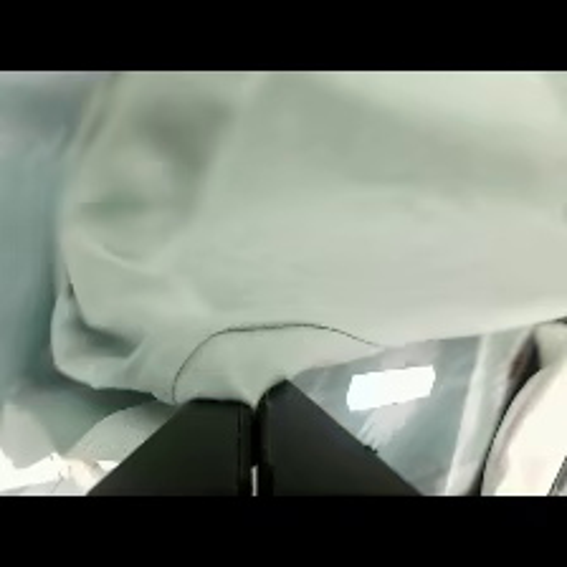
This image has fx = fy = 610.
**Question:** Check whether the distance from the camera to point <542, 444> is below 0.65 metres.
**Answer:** no

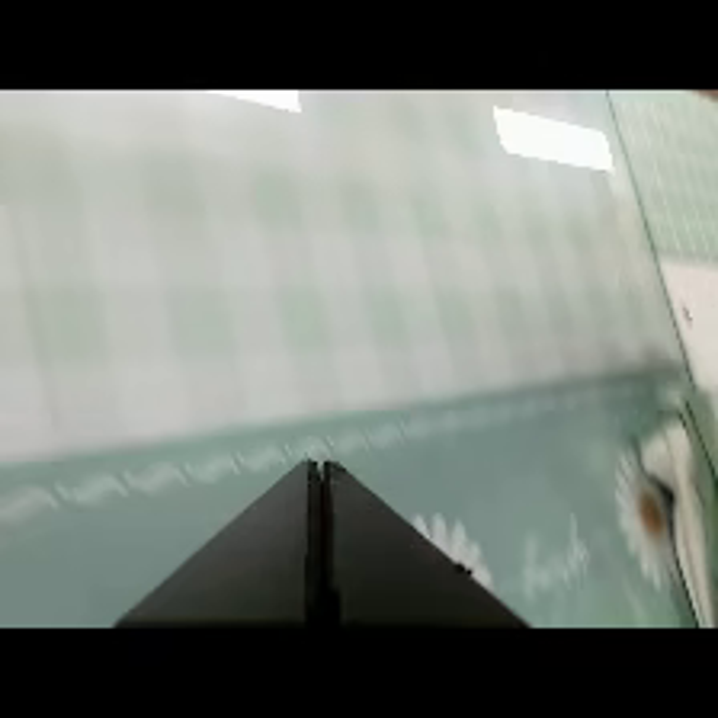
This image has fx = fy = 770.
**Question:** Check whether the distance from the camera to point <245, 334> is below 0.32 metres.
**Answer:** no

